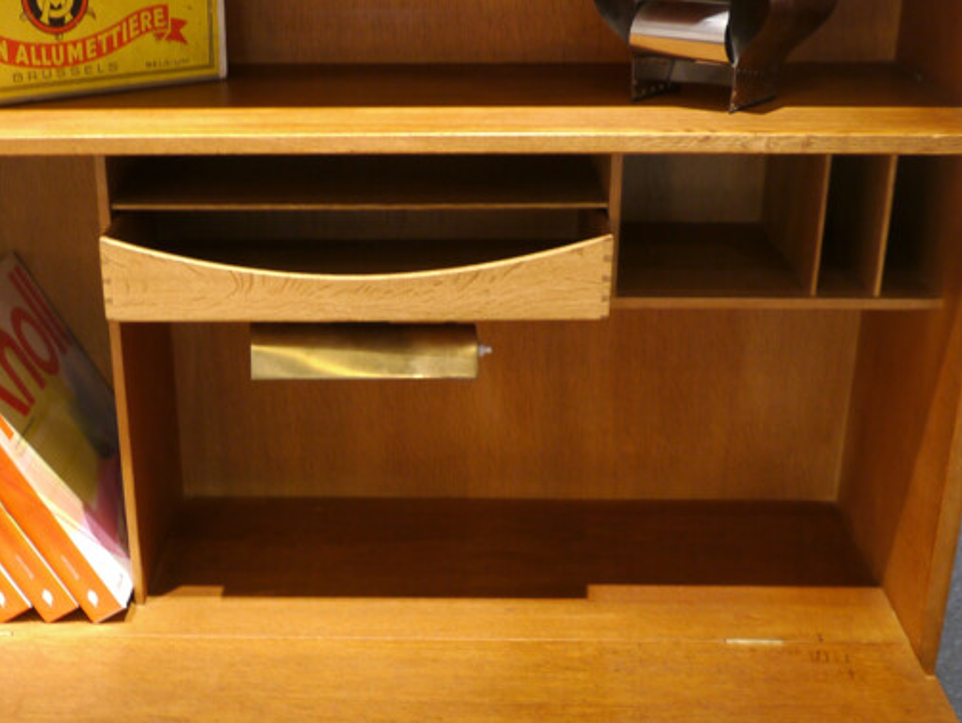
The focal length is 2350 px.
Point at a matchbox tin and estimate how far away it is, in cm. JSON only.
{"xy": [27, 0], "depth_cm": 165.3}
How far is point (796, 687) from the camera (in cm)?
167.6
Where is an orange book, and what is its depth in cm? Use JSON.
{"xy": [46, 428], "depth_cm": 180.2}
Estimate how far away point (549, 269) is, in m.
1.587
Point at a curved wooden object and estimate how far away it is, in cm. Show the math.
Pixel: (359, 290)
Opposite edges: (102, 286), (612, 286)
Span in pixels = 612 - 102 = 510 px
Actual span ≈ 34.7 cm
Distance = focal length · actual span / span in pixels = 2350 · 34.7 / 510 = 159.9 cm
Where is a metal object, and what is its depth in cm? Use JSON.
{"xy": [717, 14], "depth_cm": 157.0}
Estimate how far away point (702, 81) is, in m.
1.671
